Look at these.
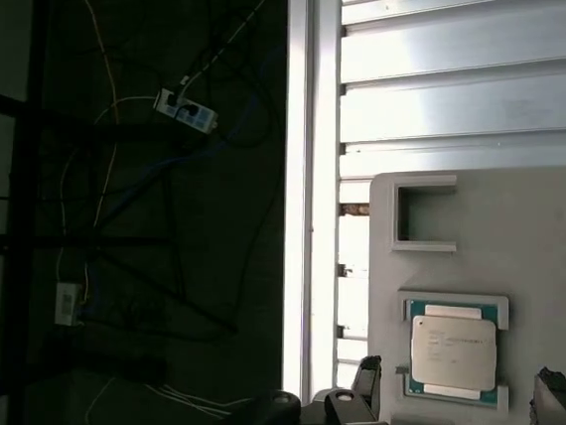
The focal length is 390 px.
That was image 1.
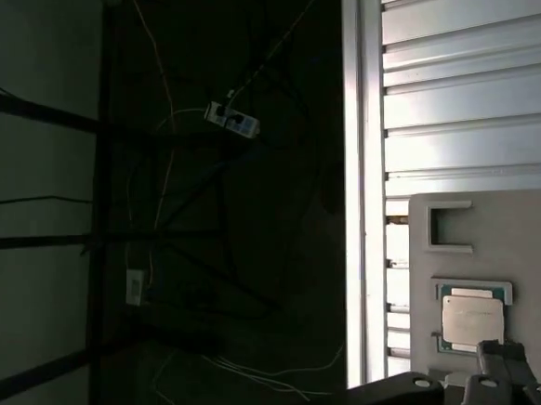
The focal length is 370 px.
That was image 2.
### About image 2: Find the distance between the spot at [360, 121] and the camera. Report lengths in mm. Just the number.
305

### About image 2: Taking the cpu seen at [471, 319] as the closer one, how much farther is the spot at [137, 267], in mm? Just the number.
1055

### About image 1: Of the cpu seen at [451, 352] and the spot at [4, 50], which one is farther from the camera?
spot at [4, 50]

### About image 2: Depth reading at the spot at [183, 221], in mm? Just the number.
1253

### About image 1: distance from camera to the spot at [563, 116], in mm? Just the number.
199

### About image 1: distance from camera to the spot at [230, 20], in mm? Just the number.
1140

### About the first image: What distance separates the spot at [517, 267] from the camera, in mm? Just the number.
193

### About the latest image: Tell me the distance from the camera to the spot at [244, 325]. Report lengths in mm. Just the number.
1146

